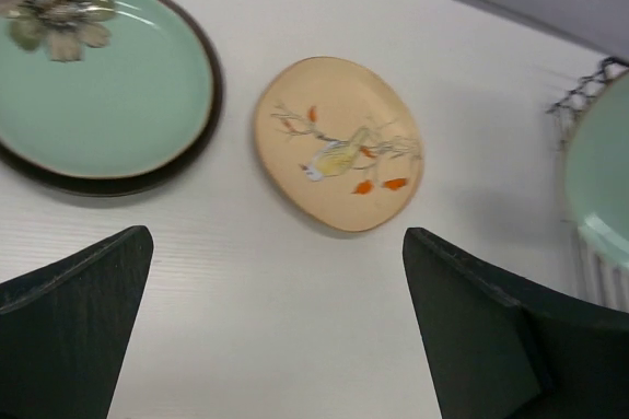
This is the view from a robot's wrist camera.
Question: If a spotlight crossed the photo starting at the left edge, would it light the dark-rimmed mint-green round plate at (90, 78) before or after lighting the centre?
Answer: before

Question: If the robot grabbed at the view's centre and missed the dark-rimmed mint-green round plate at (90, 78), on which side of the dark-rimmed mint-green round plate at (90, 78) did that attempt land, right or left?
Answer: right

